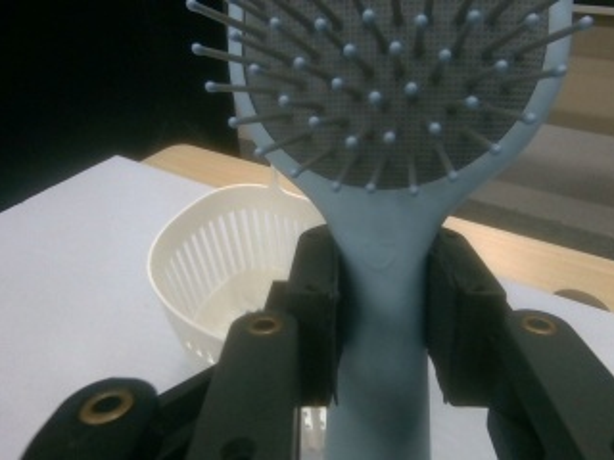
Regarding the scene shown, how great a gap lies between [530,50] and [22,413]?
0.34 meters

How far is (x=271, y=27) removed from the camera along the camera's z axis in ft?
0.26

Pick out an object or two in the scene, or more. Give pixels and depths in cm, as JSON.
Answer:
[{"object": "basket", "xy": [213, 263], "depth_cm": 29.8}, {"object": "handle", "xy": [380, 288], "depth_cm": 9.0}]

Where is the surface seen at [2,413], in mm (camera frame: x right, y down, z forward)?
(-192, 116, 280)

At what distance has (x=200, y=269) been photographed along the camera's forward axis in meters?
0.29

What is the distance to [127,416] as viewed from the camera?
57mm

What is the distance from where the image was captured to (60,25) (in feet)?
3.70

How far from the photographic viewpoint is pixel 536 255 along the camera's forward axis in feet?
1.31

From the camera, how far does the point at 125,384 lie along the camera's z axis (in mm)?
64

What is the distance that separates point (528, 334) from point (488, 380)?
0.01 m

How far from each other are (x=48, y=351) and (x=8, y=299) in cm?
8.0

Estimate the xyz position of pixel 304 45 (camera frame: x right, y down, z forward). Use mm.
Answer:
(0, -35, 80)

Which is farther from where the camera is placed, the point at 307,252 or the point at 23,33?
the point at 23,33

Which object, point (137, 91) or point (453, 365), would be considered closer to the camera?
point (453, 365)

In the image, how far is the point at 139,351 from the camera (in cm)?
31.0

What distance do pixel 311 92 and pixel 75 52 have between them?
134.0 centimetres

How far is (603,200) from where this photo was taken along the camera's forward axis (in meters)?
1.59

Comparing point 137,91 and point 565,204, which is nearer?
point 137,91
